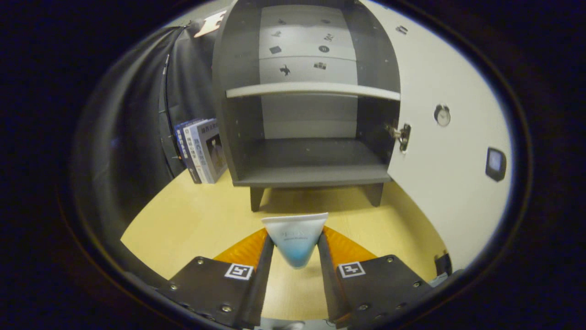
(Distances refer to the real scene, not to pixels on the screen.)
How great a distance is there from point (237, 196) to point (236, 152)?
0.711 ft

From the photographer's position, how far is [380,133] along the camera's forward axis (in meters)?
0.327

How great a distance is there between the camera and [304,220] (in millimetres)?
118

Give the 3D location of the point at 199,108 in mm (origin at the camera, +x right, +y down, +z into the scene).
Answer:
(-492, -360, 581)

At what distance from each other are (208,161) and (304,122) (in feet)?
1.233

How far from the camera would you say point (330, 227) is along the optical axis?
1.053 feet

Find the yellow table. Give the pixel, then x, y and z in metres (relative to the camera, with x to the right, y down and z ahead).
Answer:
(183, 224), at (-0.332, 0.181, 0.319)

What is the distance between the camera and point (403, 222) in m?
0.295

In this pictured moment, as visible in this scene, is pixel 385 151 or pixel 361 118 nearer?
pixel 385 151

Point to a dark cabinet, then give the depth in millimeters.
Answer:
(311,174), 303 millimeters

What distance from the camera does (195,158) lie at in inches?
17.80

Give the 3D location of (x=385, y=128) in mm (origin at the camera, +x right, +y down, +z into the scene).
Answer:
(207, -113, 293)

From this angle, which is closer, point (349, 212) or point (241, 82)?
point (241, 82)

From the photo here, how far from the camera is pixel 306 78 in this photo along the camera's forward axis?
0.412m

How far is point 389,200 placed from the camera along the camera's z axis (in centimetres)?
37.2

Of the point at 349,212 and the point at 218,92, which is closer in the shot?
the point at 218,92

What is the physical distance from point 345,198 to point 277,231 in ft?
1.086

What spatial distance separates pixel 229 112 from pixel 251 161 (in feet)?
0.529

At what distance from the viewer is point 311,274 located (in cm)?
21.4
